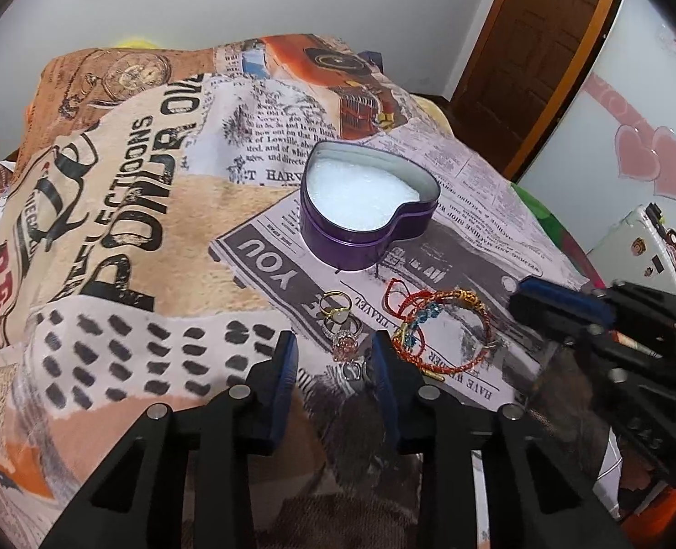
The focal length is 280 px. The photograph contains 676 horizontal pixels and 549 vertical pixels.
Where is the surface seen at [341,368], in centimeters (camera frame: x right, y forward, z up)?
(0.2, 13.4, -4.7)

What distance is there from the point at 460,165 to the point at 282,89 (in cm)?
21.4

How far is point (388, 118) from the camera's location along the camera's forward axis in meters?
0.323

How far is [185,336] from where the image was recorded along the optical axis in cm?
11.6

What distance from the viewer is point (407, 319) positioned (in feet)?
0.512

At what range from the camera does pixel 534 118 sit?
121.5 cm

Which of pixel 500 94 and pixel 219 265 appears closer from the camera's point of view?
pixel 219 265

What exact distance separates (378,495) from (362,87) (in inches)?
19.58

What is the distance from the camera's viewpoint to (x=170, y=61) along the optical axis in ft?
1.037

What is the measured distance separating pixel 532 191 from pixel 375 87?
3.240 ft

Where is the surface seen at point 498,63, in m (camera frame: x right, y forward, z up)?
(1.080, 1.238, 1.403)

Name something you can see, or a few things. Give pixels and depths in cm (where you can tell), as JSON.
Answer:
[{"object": "bed", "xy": [120, 230], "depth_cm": 11.6}, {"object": "purple heart-shaped tin", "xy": [368, 212], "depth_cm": 17.4}, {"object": "gold ring", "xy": [335, 303]}, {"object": "pink-stone ring", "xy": [345, 340]}]

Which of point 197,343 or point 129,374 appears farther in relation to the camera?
point 197,343

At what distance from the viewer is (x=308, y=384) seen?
11.9 centimetres

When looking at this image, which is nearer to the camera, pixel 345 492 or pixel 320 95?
pixel 345 492

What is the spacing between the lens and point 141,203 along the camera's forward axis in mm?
134

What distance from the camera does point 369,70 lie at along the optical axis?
19.35 inches

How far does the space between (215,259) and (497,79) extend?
2.083 m
